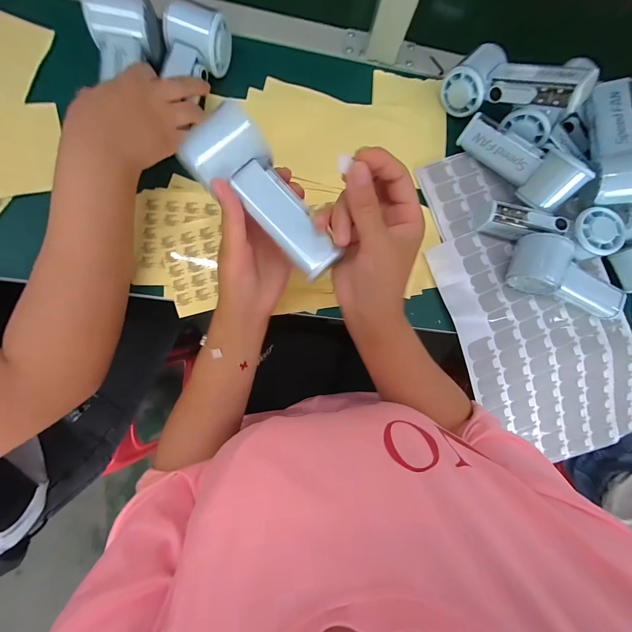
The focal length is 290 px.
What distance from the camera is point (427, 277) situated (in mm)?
374

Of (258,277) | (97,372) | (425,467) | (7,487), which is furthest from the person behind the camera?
(7,487)

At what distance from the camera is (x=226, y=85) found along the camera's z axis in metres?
0.36

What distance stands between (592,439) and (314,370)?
0.42 m

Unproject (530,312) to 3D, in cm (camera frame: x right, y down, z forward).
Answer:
(28.4, -0.4, 38.4)

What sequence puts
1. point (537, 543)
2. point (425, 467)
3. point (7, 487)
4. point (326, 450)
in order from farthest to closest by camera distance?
point (7, 487)
point (326, 450)
point (425, 467)
point (537, 543)

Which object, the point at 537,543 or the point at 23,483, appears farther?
the point at 23,483

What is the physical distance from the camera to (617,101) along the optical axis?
1.133 ft

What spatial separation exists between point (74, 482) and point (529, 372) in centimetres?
70.2

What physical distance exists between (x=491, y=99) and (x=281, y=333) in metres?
0.41

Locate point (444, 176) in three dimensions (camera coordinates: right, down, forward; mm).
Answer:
(169, -185, 382)

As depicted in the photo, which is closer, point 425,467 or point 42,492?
point 425,467

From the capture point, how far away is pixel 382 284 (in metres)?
0.22

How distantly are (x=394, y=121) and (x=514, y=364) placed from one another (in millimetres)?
364

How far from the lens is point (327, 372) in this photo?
44.2 cm

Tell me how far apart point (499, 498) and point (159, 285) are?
37.1cm

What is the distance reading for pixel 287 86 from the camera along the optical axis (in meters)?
0.38

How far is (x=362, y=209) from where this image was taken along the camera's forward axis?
198 mm

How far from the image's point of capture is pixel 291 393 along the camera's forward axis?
443 millimetres

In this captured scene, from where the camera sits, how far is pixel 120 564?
7.89 inches

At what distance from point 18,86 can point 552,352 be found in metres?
0.73

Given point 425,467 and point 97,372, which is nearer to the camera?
point 425,467

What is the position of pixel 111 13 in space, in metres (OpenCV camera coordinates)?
(-0.213, -0.316, 0.303)
